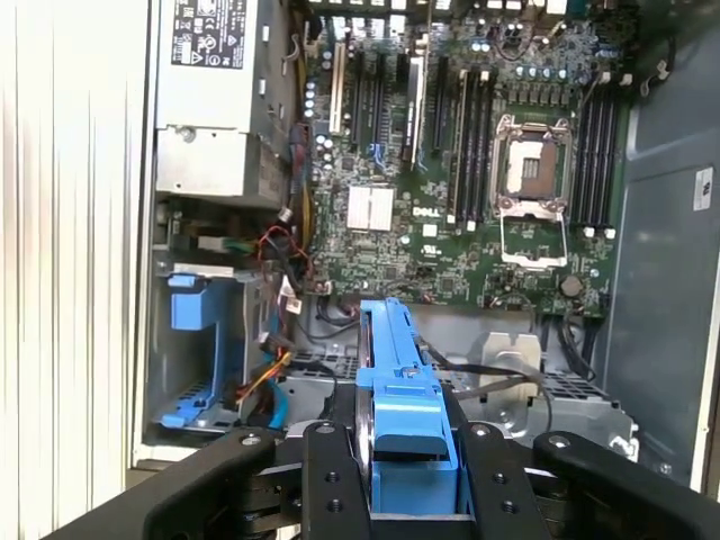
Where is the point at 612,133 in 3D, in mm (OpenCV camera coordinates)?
(248, -140, 435)

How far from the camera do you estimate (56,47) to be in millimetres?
470

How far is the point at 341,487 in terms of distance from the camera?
0.282 feet

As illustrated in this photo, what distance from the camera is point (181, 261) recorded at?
0.355m

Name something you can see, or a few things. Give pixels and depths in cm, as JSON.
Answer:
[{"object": "disk", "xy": [399, 394], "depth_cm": 12.1}, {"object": "motherboard", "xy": [450, 203], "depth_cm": 43.4}]

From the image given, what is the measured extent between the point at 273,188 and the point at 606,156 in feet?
1.073

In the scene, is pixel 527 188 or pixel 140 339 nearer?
pixel 140 339

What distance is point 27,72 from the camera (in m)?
0.475

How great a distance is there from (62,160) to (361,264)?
1.145ft

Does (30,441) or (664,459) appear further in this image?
(30,441)

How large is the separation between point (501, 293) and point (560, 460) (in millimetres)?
364

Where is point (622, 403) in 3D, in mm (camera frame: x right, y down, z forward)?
(246, 120, 414)

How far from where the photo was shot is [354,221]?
44.6 centimetres

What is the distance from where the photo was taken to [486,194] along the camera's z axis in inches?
17.51

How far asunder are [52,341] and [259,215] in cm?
28.7

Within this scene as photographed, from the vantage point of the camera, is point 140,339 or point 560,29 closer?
point 140,339

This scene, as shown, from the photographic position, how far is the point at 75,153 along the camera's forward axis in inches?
18.93

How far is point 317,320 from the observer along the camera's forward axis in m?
0.471
